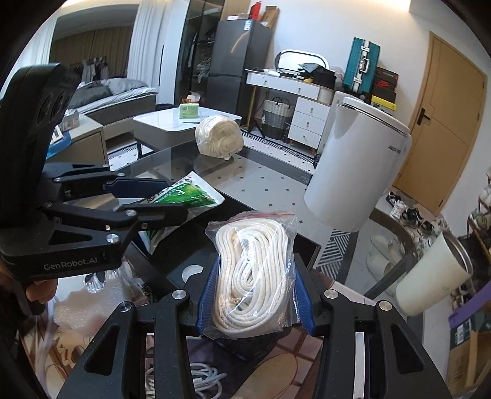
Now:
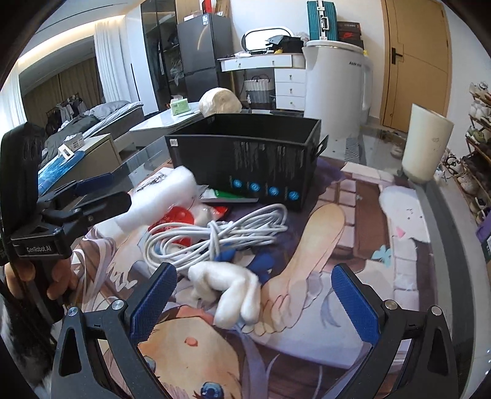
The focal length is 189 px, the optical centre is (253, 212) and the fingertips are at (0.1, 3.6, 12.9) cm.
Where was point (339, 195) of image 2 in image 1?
[301, 343]
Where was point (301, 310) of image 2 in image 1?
out of view
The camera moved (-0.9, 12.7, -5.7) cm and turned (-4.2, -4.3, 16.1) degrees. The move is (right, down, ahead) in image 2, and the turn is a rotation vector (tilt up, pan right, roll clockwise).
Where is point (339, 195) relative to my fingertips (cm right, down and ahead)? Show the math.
Match in image 1: (301, 343)
Lens distortion: too large to triangulate
Depth by eye ≈ 22.5 cm
Right of the camera ≈ 11.0 cm
Down from the camera ≈ -2.3 cm
From the fingertips = (right, down, depth) − fingertips = (11.0, -2.3, 22.5) − (0.1, 3.6, 12.9) = (10.9, -5.9, 9.6) cm
Would closing now pinch that exact spot? no
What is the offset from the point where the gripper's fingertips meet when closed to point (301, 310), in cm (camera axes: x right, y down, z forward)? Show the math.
Match in image 1: out of view, so can't triangulate
Depth by eye ≈ 13.1 cm
Right of the camera ≈ 3.7 cm
Down from the camera ≈ 7.7 cm
From the fingertips = (right, down, depth) − fingertips = (3.7, 7.7, 13.1) − (0.1, 3.6, 12.9) = (3.6, 4.1, 0.2) cm
Would closing now pinch that exact spot? no
